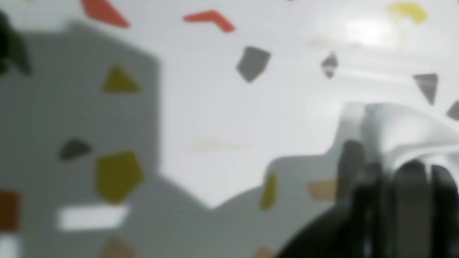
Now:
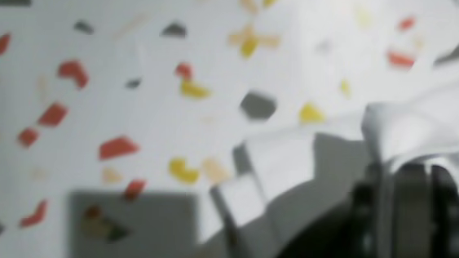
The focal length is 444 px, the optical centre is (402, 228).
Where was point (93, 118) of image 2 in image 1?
out of view
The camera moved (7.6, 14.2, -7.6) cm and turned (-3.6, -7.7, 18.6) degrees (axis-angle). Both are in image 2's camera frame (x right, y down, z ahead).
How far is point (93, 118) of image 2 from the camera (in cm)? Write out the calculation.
Same point in image 1: out of view, so can't triangulate
Estimated depth ~ 17.7 cm
